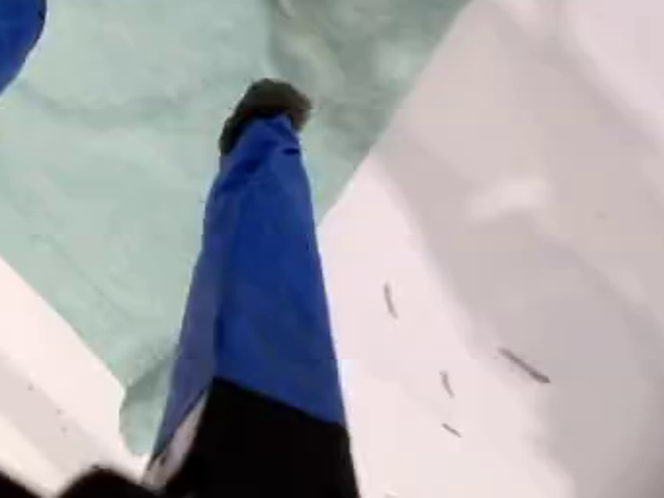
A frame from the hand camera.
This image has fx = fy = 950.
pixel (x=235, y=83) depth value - 10 inches
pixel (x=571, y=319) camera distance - 10 inches
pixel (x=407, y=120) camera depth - 10 inches
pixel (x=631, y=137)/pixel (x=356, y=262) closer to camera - pixel (x=631, y=137)
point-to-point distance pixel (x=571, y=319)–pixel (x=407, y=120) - 3 inches
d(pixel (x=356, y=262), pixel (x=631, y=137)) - 3 inches
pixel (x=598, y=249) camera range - 10 inches
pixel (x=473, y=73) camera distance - 9 inches
